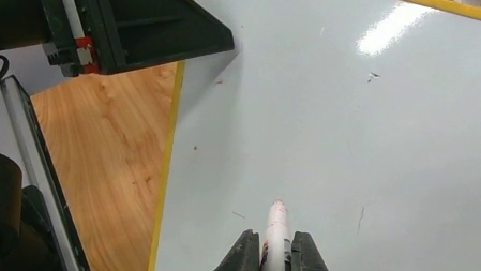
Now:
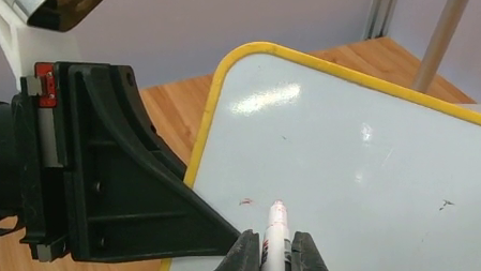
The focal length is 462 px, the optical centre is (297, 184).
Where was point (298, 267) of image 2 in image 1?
on the gripper
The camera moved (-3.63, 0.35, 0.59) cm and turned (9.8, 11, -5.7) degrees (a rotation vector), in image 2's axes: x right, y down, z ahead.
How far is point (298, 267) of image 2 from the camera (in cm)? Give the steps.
Match in image 1: it moves with the camera, so can't triangulate
Estimated depth ≈ 11.6 cm
